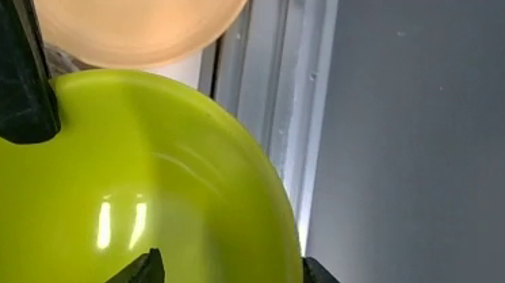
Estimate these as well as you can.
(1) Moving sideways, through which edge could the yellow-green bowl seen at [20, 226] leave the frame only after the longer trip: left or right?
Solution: right
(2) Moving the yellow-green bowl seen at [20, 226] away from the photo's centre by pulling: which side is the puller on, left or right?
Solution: left
